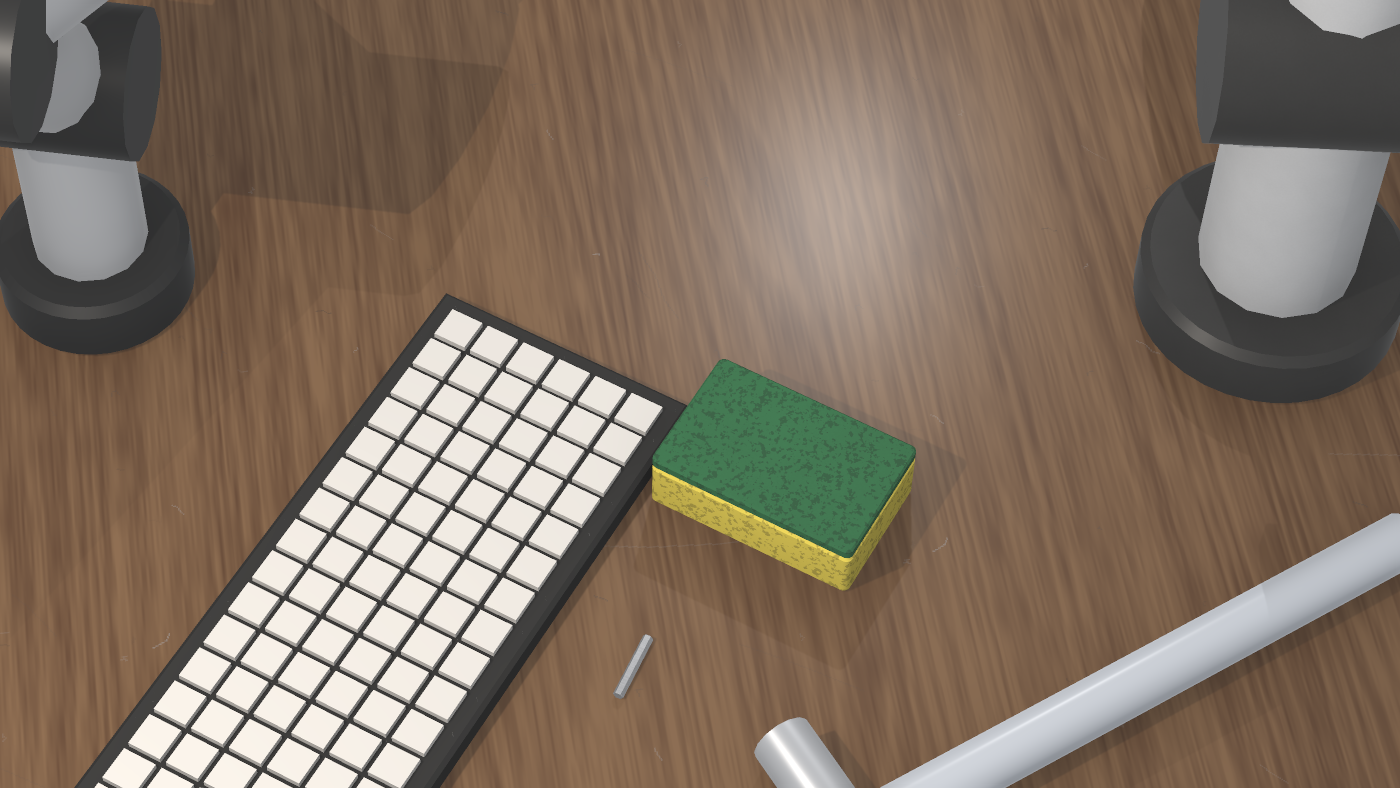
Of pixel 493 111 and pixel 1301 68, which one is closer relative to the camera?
pixel 1301 68

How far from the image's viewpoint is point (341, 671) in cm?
148.1

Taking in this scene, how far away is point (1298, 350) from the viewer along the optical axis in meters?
1.566

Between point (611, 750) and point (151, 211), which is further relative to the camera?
point (151, 211)

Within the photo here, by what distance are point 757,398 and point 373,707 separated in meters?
0.224

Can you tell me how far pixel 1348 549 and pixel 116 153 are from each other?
0.563 meters

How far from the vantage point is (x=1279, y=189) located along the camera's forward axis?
4.941 ft

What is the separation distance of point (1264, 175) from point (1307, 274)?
67 mm

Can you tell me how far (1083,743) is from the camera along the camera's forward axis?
4.827 feet

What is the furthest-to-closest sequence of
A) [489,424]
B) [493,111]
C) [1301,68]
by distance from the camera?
[493,111]
[489,424]
[1301,68]

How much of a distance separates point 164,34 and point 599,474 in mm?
349

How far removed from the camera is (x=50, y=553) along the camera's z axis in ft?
5.016

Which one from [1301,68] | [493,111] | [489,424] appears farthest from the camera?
[493,111]

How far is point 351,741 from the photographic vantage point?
4.784 feet

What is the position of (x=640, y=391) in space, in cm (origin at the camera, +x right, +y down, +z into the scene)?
(-2.7, -0.1, 157.0)

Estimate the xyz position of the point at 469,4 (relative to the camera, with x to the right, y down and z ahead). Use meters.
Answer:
(-0.115, -0.194, 1.722)

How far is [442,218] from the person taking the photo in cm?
164.3

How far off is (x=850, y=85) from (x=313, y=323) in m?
0.295

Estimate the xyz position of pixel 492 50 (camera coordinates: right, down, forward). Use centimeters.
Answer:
(-10.2, -17.0, 170.5)

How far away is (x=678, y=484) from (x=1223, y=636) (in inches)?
9.74

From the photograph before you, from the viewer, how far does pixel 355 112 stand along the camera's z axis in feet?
5.510

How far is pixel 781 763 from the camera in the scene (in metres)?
1.450
